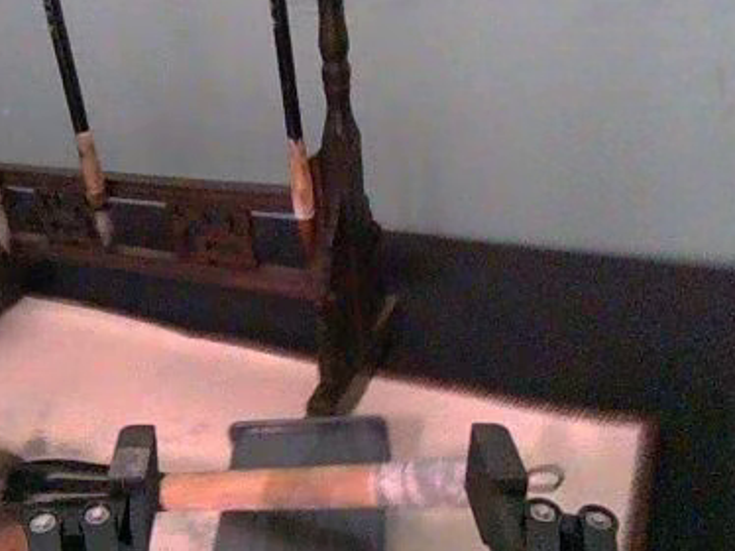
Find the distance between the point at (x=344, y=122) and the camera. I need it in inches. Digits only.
13.0
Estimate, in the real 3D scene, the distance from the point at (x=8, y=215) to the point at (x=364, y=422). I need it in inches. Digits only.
10.4
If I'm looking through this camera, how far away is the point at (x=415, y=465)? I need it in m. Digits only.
0.245
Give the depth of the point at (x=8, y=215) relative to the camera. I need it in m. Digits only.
0.437
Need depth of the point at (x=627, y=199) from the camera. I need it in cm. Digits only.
47.8
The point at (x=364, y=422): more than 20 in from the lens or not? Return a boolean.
False
